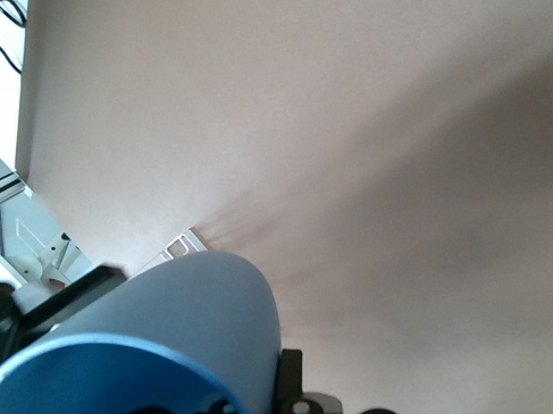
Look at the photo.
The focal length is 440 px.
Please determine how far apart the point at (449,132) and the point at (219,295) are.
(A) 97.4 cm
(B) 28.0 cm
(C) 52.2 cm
B
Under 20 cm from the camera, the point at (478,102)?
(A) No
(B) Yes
A
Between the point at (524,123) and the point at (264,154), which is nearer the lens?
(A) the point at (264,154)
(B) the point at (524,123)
B
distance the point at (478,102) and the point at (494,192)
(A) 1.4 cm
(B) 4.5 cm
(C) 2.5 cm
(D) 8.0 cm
D
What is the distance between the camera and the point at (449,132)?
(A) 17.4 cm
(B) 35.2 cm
B
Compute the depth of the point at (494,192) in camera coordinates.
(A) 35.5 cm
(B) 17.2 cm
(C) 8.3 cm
A
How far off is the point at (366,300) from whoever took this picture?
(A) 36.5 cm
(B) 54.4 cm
B
